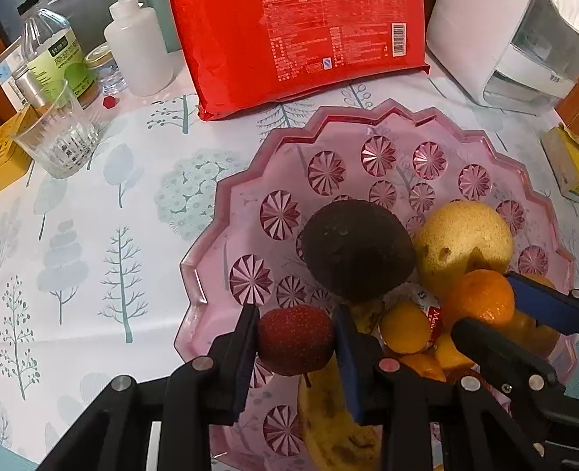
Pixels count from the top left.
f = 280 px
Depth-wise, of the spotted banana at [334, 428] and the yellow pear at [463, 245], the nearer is the spotted banana.
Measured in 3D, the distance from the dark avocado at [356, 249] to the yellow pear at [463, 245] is 70 millimetres.
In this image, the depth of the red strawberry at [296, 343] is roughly 96 millimetres.
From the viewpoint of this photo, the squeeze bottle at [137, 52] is 217 millimetres away.
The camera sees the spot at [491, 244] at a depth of 135 millimetres.
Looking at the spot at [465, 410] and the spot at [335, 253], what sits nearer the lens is the spot at [465, 410].
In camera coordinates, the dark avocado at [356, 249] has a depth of 136 millimetres.
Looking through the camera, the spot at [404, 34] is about 228 millimetres away.
